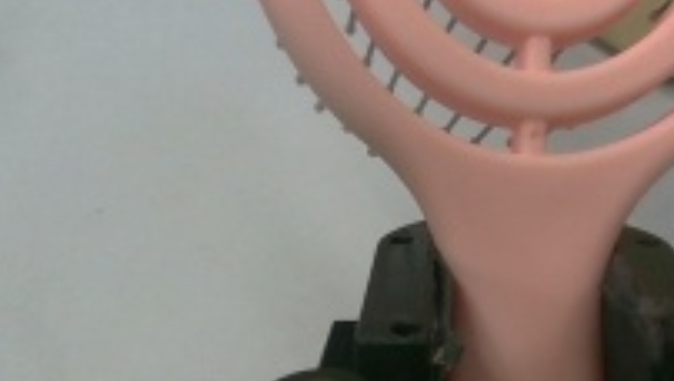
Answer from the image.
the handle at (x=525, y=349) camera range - 83 mm
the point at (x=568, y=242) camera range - 85 mm
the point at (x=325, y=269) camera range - 201 mm
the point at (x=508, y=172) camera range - 86 mm
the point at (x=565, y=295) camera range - 84 mm
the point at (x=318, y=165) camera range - 225 mm
